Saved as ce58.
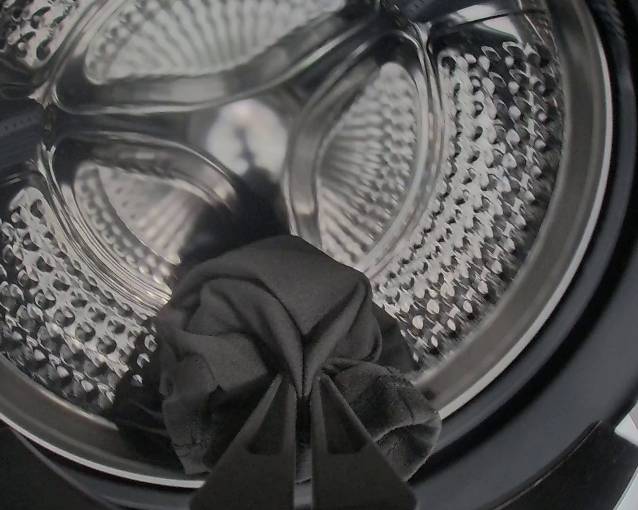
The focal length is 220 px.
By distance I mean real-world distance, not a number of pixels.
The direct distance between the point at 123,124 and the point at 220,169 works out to 4.7 in.
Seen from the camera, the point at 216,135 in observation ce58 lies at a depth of 7.0 in.
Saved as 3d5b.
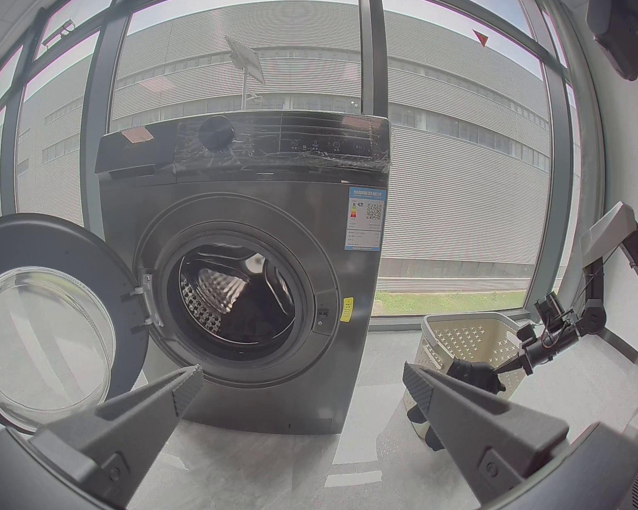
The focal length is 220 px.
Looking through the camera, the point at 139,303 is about 13.9 in away.
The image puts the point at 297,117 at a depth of 12.7 in.
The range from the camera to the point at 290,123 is 12.7 in.
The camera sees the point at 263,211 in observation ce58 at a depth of 8.7 in.
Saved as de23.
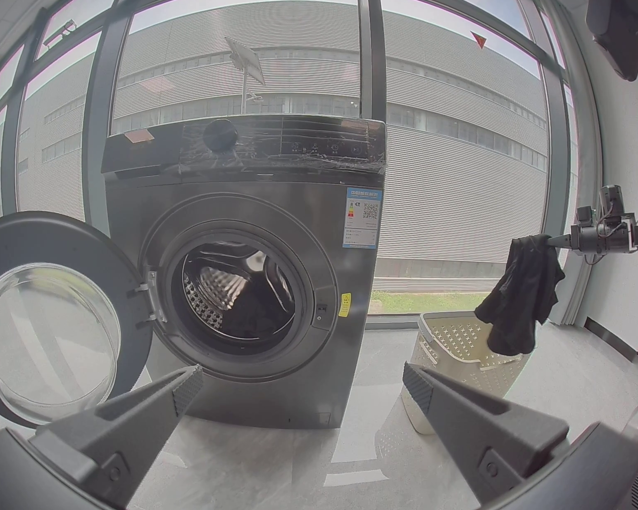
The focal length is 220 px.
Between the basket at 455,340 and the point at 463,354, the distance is 3.8 in.
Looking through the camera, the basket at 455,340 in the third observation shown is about 28.2 in away.
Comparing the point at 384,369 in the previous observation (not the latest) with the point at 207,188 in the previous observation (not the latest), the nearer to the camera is the point at 207,188 in the previous observation (not the latest).
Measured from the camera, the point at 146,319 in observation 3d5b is 14.9 in away.
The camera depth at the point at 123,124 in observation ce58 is 5.7 in.
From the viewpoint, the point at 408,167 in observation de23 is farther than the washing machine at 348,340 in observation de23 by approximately 20.1 in.
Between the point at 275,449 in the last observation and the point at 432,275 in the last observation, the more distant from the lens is the point at 432,275 in the last observation.
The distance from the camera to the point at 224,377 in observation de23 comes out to 18.9 in.
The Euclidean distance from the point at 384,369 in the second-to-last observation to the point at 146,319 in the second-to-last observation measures 36.1 in.
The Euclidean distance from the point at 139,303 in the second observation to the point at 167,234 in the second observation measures 6.5 in.
